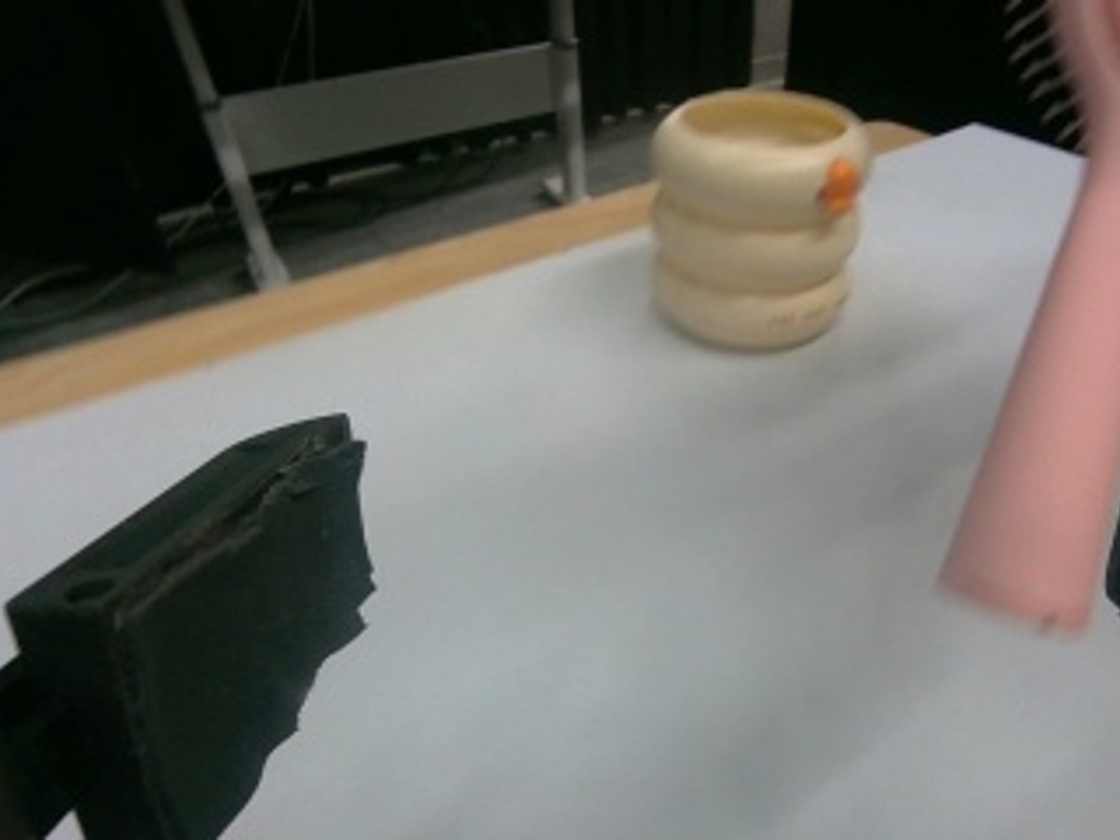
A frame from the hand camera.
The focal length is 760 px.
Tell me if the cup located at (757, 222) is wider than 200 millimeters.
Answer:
No.
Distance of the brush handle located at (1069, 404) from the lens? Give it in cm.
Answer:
It's roughly 16.1 centimeters from the lens.
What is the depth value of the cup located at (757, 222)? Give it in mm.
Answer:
About 333 millimeters.
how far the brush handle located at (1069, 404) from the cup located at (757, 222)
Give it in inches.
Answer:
Approximately 7.7 inches.
